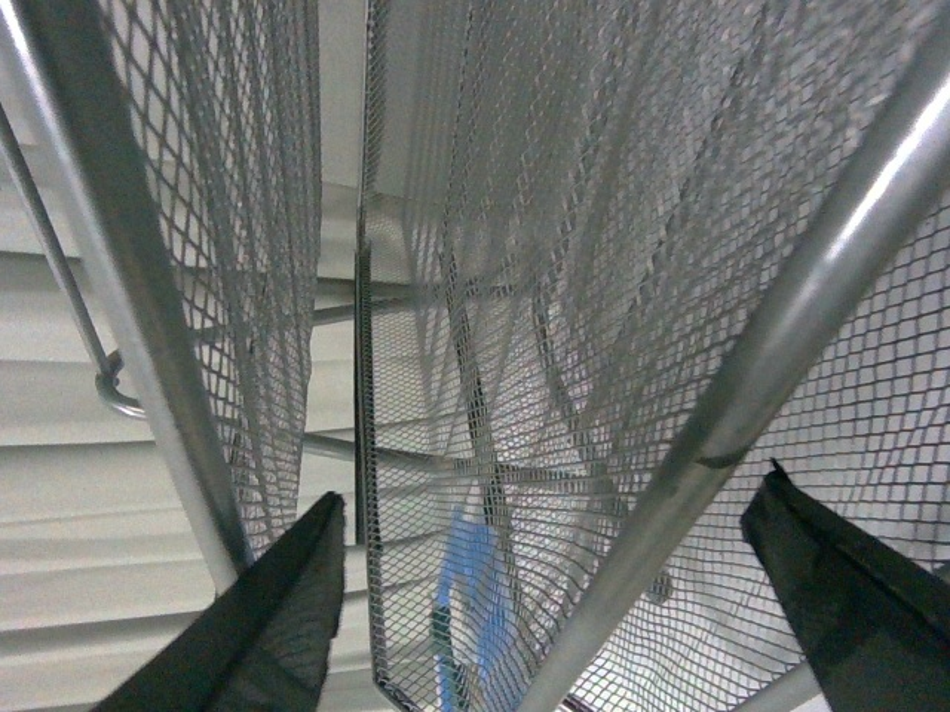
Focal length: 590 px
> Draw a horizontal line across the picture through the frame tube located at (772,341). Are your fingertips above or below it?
below
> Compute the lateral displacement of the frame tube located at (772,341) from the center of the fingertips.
2.6 centimeters right
